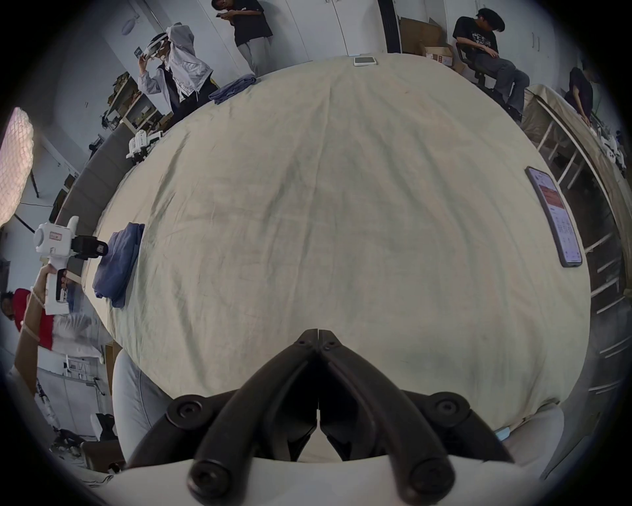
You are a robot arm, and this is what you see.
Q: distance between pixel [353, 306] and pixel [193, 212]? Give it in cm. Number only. 27.8
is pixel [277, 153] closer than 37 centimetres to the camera Yep
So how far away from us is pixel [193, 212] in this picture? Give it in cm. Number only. 26.0
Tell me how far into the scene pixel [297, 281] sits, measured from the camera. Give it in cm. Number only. 17.1
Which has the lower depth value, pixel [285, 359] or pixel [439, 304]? pixel [285, 359]
